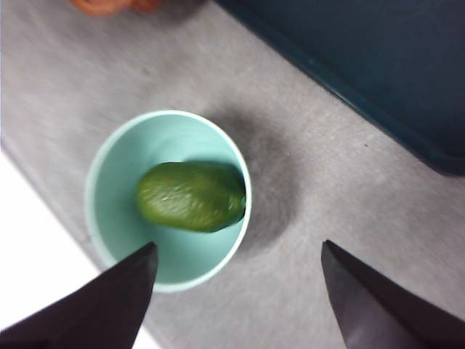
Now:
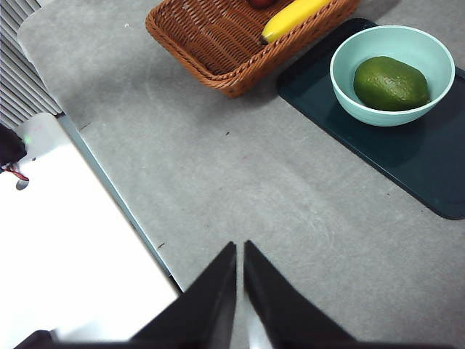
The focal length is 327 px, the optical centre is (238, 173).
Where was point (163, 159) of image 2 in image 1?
[70, 121]
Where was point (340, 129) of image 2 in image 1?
[298, 48]
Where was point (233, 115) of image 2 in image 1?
[148, 41]
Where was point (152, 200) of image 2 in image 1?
[68, 180]
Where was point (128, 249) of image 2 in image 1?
[54, 243]
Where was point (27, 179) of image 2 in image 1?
out of view
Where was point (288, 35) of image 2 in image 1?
out of view
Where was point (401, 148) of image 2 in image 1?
[388, 70]
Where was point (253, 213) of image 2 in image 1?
hidden
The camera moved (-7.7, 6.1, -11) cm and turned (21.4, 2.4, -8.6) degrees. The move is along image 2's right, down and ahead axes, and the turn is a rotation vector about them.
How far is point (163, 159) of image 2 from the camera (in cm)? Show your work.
In image 1: (70, 121)
Lens distortion: small
Without the rotation = (70, 121) rotated by (-21.4, -2.4, 8.6) degrees = (53, 218)
Disparity in x = 53 − 163 = -110 px
Pixels from centre = 53 − 238 = -185 px
Depth = (focal length × move right − pixels from centre × move ahead) / disparity = (327 × (-7.7) − (-185) × (-11)) / (-110) = (-2517.9 − 2035) / (-110) = -4552.9 / (-110) = 41.4 cm
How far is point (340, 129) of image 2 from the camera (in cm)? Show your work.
In image 1: (298, 48)
Lens distortion: small
Without the rotation = (298, 48) rotated by (-21.4, -2.4, 8.6) degrees = (289, 184)
Disparity in y = 184 − 129 = 55 px
Pixels from centre = 184 − 173 = 11 px
Depth = (focal length × move down − pixels from centre × move ahead) / disparity = (327 × 6.1 − 11 × (-11)) / 55 = (1994.7 − (-121)) / 55 = 2115.7 / 55 = 38.5 cm
